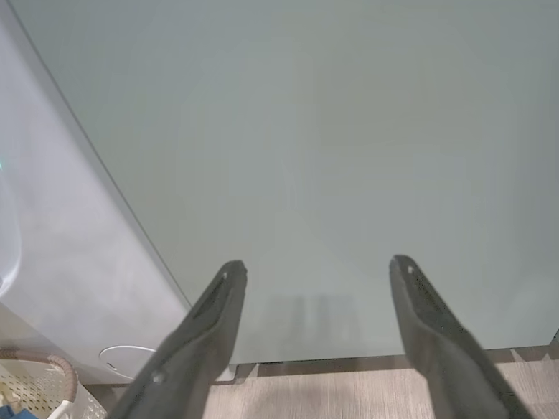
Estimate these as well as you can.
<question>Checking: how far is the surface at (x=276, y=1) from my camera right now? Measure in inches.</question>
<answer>7.7</answer>
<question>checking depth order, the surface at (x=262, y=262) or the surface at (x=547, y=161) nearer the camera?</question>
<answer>surface at (x=547, y=161)</answer>
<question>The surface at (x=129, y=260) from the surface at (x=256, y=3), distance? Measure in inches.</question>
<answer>10.0</answer>
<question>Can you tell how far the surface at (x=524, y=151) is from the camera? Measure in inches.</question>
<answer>9.3</answer>
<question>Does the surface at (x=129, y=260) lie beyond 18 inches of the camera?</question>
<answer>No</answer>
